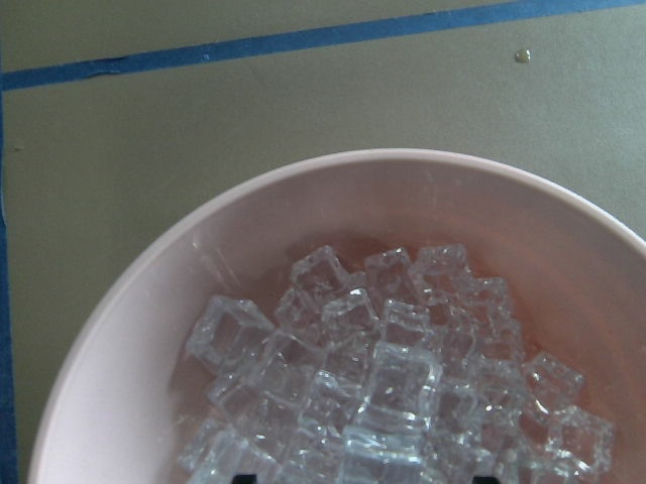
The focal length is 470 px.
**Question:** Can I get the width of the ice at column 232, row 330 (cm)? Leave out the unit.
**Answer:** 2.7

